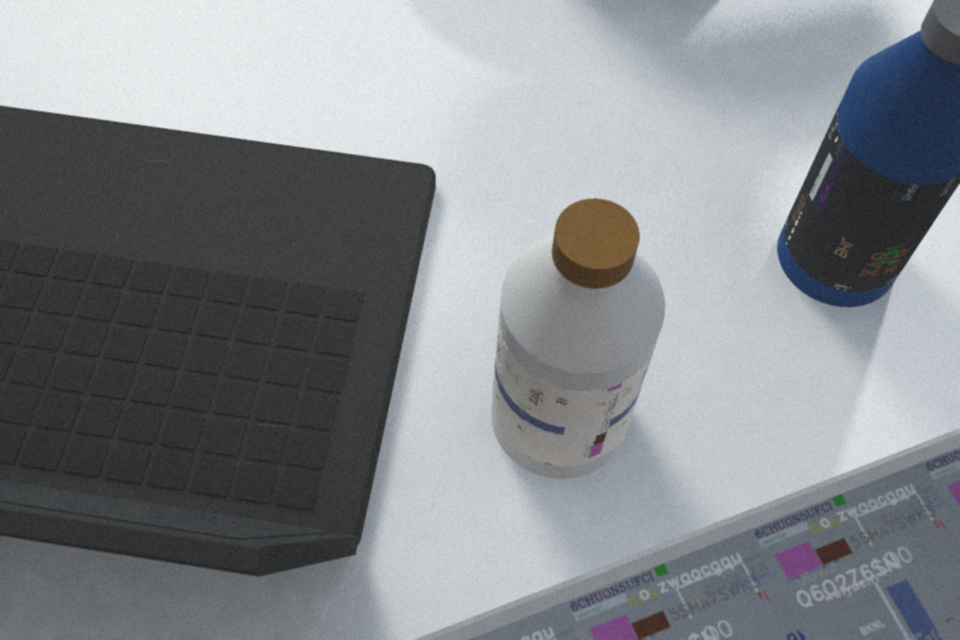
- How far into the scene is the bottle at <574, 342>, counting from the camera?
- Approx. 40.8 centimeters
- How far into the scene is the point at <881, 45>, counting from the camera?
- Approx. 64.3 centimeters
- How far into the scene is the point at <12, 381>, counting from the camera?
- Approx. 50.6 centimeters
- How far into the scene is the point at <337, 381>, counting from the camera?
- Approx. 51.0 centimeters
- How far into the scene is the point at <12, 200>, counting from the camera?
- Approx. 55.7 centimeters
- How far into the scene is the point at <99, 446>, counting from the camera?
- Approx. 49.1 centimeters
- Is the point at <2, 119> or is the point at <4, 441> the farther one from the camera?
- The point at <2, 119>
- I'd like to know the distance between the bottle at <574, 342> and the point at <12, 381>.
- Approx. 26.6 centimeters
